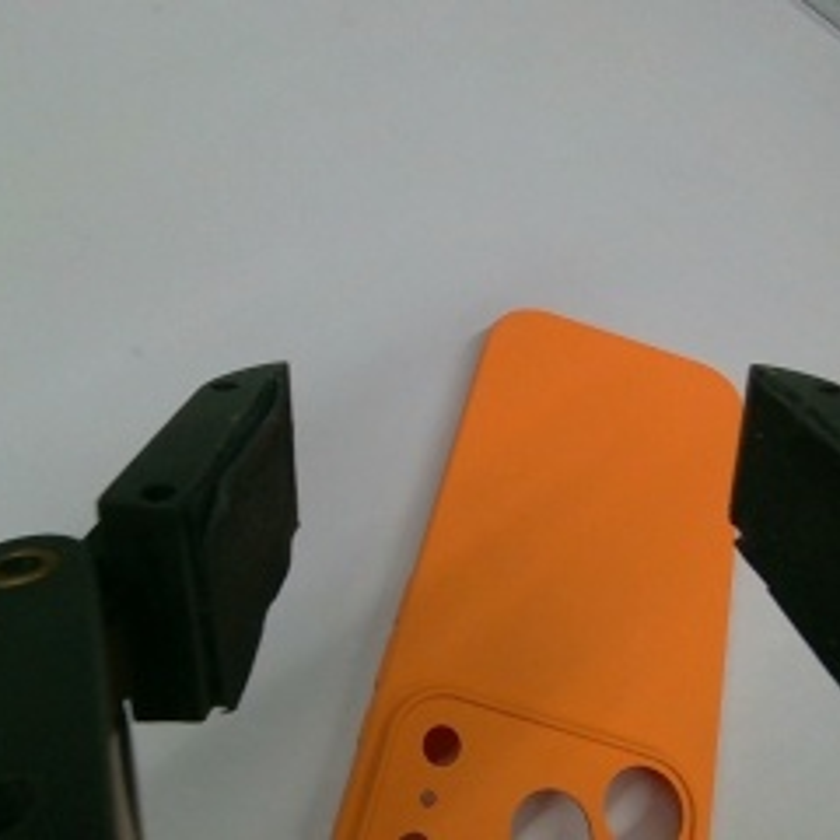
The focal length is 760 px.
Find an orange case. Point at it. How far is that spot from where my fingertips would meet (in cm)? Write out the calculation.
Where the fingertips would meet: at (536, 434), depth ~ 11.2 cm
Orange case: at (547, 680), depth ~ 16.6 cm
Forward = object depth - fingertip depth = 16.6 - 11.2 = 5.4 cm
Right of the fingertips ~ 0.7 cm
Down from the fingertips ~ 5.5 cm
Distance = sqrt(forward**2 + right**2 + down**2) = sqrt(5.4**2 + 0.7**2 + 5.5**2) = 7.7 cm
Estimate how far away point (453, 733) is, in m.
0.158
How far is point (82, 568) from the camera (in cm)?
7.0
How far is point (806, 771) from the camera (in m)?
0.180
